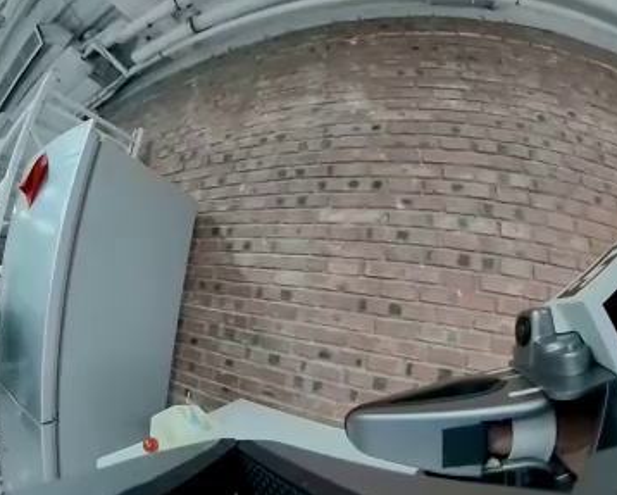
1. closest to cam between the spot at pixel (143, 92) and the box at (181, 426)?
the box at (181, 426)
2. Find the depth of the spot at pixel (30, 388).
13.7 in
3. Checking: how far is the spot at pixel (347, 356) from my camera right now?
31.2 in
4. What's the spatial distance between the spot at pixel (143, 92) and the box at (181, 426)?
81.4 in
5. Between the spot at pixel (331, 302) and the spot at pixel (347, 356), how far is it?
7.0 in
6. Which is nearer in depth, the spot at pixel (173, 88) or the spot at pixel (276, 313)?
the spot at pixel (276, 313)
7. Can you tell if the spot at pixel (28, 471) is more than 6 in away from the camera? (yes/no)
yes
